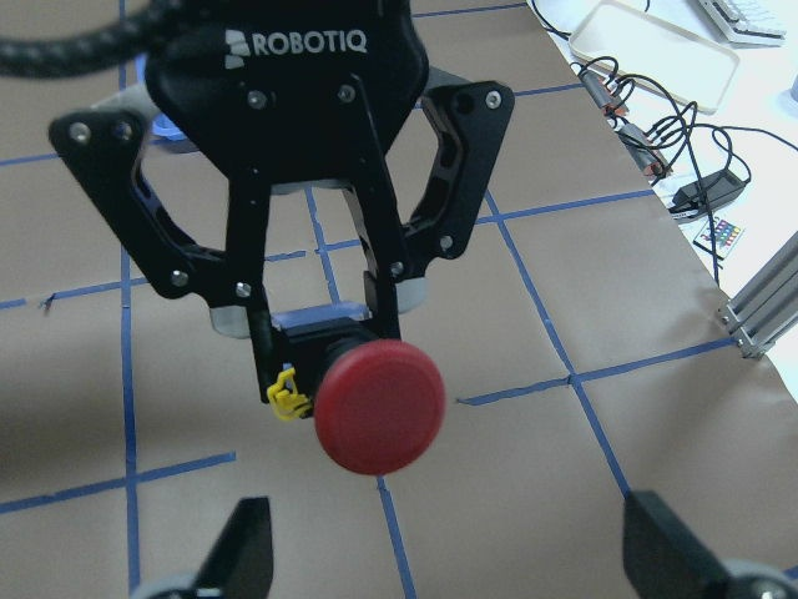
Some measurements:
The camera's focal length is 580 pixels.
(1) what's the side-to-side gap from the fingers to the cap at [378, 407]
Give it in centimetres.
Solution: Left 1.8 cm
